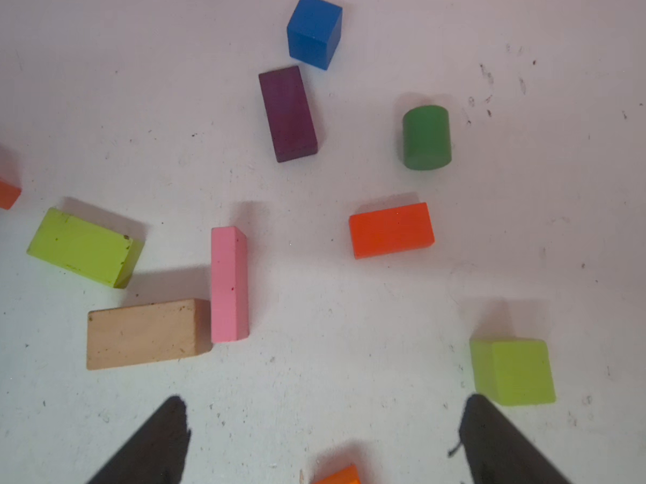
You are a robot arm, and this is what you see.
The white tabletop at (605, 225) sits 243 millimeters from the camera.
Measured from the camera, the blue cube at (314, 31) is 235 millimeters away.
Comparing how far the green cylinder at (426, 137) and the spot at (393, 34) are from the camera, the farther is the spot at (393, 34).
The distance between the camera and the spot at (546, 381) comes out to 199 millimeters.
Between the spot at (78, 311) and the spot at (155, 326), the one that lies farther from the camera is the spot at (78, 311).
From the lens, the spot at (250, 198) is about 247 millimeters away.
